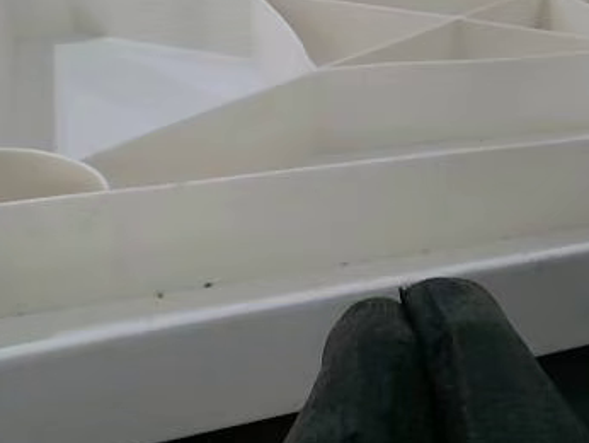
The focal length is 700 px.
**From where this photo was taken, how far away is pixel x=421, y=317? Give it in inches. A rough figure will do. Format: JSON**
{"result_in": 3}

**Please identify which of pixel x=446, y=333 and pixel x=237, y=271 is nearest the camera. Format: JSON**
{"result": "pixel x=446, y=333"}

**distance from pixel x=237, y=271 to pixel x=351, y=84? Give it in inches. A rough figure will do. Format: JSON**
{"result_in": 3}

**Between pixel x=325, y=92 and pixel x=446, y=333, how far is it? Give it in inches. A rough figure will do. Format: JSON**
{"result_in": 6}

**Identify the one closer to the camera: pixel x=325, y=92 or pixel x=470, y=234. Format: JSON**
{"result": "pixel x=470, y=234"}

